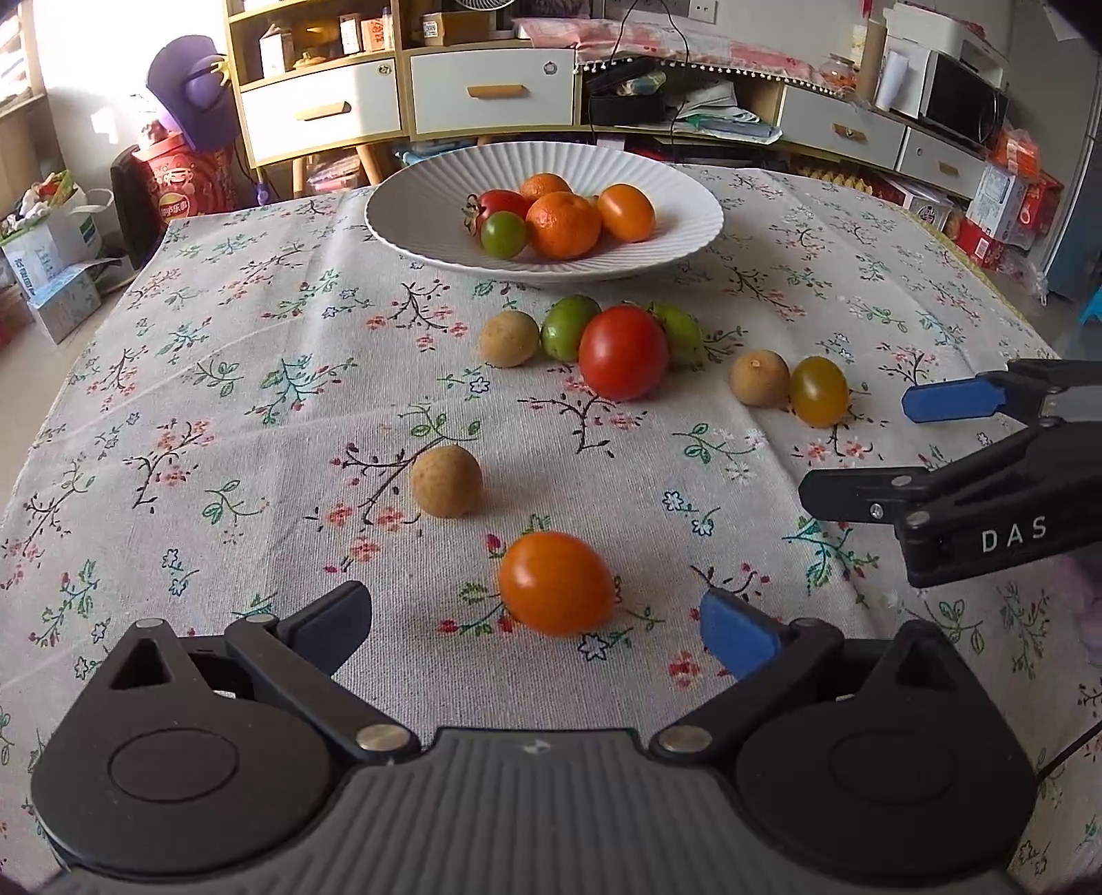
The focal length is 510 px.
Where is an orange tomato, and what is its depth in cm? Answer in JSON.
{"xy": [555, 582], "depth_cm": 14.2}
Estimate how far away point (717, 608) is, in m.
0.12
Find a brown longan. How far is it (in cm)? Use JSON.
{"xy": [446, 480], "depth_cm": 16.9}
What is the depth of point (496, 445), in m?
0.20
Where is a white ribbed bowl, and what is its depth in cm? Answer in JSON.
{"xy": [414, 214], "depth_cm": 28.1}
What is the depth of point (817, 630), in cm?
8.4
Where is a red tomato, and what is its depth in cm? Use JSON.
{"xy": [622, 352], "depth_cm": 20.0}
